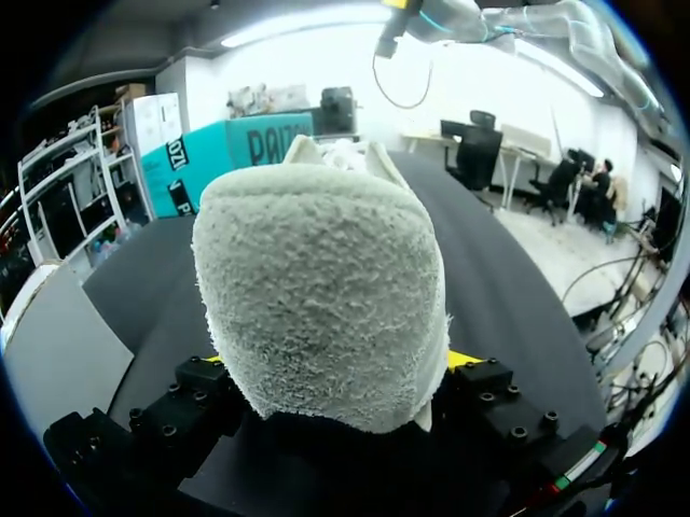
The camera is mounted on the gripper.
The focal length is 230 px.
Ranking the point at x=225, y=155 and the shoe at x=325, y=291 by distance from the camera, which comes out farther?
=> the point at x=225, y=155
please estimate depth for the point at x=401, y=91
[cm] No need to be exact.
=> 219 cm
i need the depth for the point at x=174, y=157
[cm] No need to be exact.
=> 30 cm
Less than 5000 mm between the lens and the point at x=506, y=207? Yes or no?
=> yes
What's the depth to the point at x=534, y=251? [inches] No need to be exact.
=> 61 in
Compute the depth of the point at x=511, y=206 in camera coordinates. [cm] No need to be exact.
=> 238 cm
